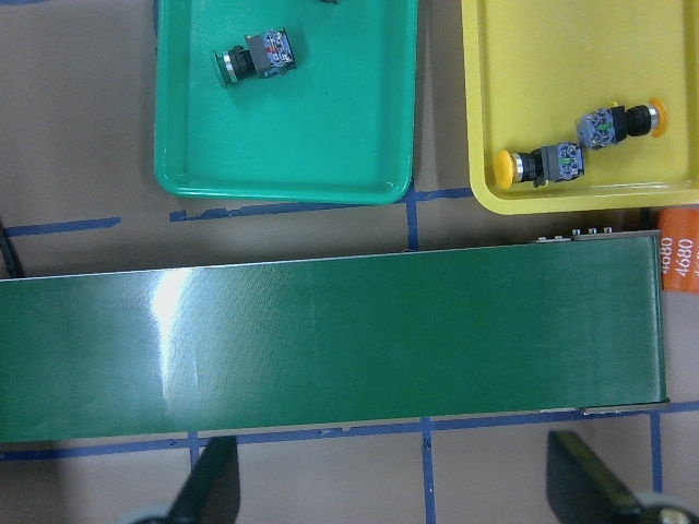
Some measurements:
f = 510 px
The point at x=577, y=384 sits 17.7 inches from the camera.
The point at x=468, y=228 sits 20.5 inches from the camera.
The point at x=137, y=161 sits 20.7 inches from the camera.
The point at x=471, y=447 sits 20.6 inches from the camera.
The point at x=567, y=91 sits 20.2 inches from the camera.
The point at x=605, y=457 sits 20.6 inches from the camera.
